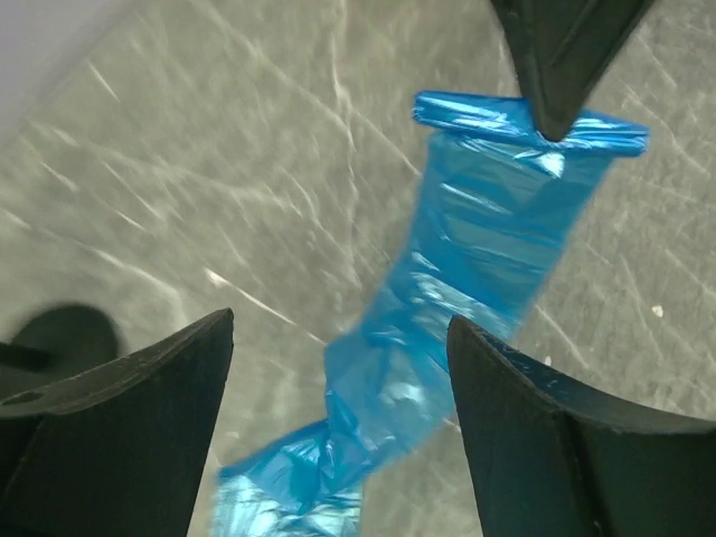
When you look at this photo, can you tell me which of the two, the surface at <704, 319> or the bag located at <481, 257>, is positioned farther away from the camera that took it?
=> The surface at <704, 319> is the more distant one.
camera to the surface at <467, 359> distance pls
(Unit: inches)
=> The camera is 4.9 in from the surface at <467, 359>.
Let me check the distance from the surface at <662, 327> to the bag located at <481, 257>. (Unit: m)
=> roughly 0.226 m
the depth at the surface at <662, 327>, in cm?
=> About 36.4 cm.
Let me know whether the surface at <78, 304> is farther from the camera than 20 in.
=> no
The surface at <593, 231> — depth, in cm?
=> Depth: 39.5 cm.
